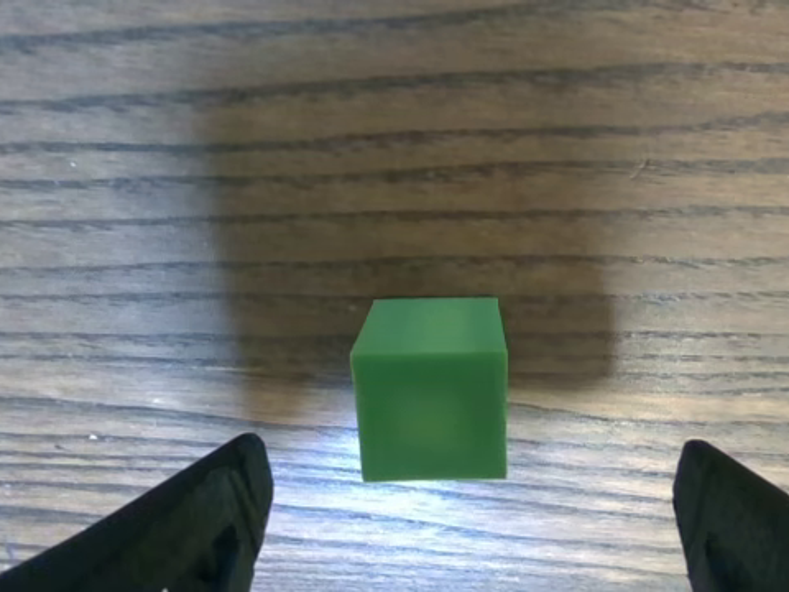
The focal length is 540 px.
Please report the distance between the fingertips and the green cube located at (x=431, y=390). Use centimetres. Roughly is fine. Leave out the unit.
2
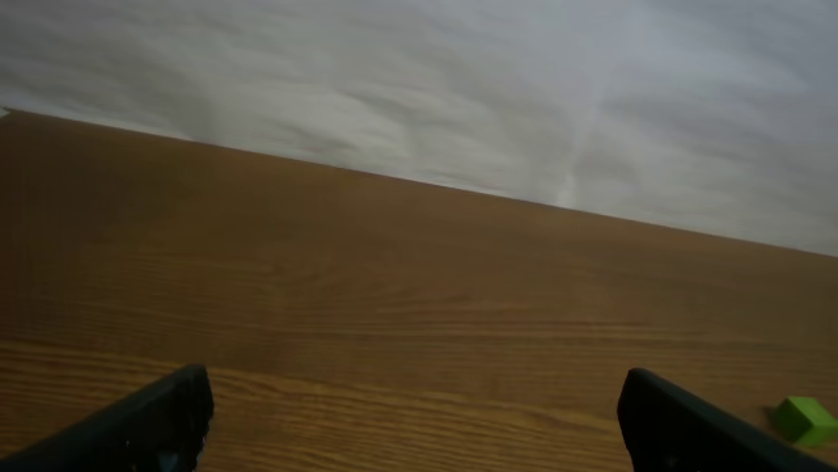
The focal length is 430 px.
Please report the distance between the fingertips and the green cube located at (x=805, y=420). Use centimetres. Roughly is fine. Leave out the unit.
40
